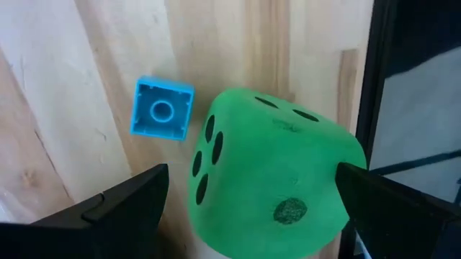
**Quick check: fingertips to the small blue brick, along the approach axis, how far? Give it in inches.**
1.3 inches

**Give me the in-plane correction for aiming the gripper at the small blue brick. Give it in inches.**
2.0 inches to the left, then 0.9 inches up

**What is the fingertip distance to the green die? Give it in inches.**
0.4 inches

